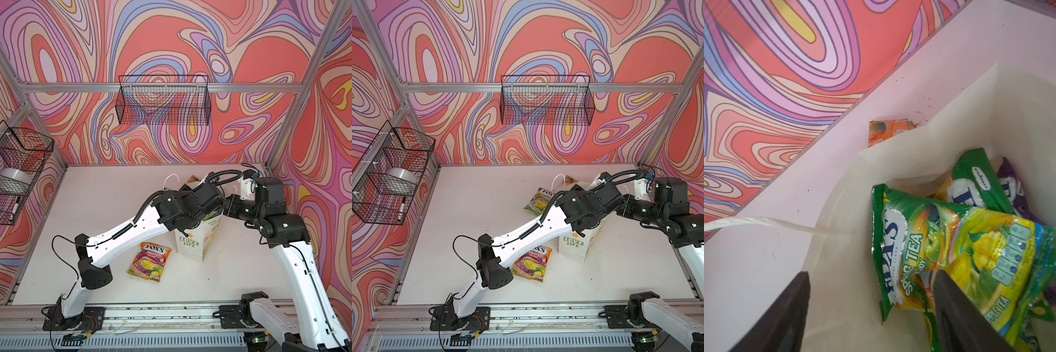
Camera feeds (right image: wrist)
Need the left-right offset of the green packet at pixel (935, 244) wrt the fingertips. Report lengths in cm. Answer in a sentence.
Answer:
Laterally, the green packet at pixel (935, 244) lies away from the gripper tips by 6.0 centimeters to the right.
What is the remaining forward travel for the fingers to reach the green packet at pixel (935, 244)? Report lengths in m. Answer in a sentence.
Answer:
Measured along the approach axis, the fingertips are short of the green packet at pixel (935, 244) by 0.065 meters.
